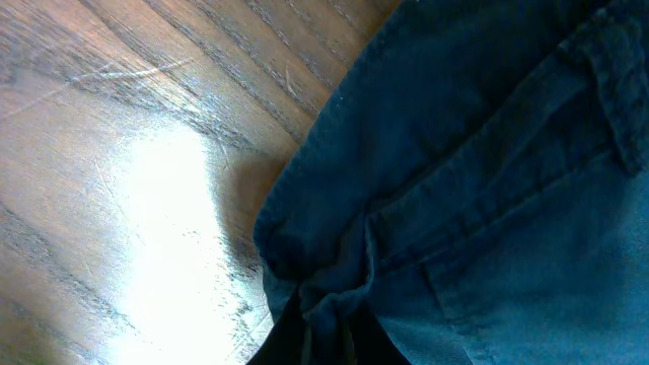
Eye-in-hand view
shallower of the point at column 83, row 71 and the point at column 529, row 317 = point at column 83, row 71
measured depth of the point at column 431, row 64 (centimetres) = 8
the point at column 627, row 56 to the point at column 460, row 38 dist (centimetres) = 4
